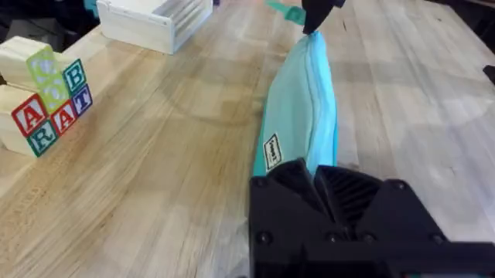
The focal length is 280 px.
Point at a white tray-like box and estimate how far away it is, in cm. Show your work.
Position in the image: (153, 24)
Endpoints: (101, 27), (199, 27)
Apparent span = 199 − 101 = 98 px
Physical span ≈ 15.1 cm
Depth = focal length × physical span / apparent span = 280 × 15.1 / 98 = 43.1 cm
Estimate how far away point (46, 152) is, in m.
0.272
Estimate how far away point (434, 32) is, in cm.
65.8
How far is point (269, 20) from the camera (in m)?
0.561
